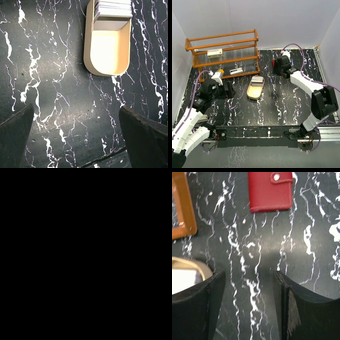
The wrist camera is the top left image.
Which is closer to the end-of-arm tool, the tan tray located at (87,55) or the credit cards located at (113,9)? The tan tray is nearer.
